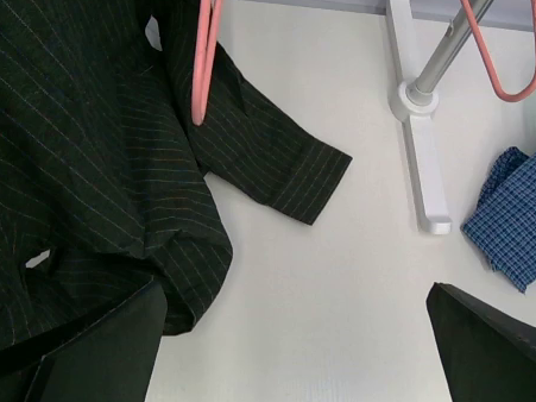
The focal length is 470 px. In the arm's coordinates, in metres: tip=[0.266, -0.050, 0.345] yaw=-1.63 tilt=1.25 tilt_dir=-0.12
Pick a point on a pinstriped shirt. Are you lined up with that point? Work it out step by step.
Pinstriped shirt: at (65, 149)
Going straight down, the gripper lands at: (241, 380)
Gap right in the picture ≈ -0.119 m
Gap up in the picture ≈ 0.106 m
Picture right, in the arm's axes = (cos(yaw), sin(yaw)) = (cos(-1.63), sin(-1.63)) = (-0.059, -0.998)
Picture up, in the arm's axes = (-sin(yaw), cos(yaw)) = (0.998, -0.059)
Move = gap right · picture right + gap up · picture up = -0.119 · (-0.059, -0.998) + 0.106 · (0.998, -0.059) = (0.113, 0.113) m
New position = tip + move = (0.266, -0.050) + (0.113, 0.113) = (0.379, 0.063) m
Length of the move = √(0.113² + 0.113²) = 0.160 m
Lined up (within 0.02 m)? 0.160 ≥ 0.02, so no
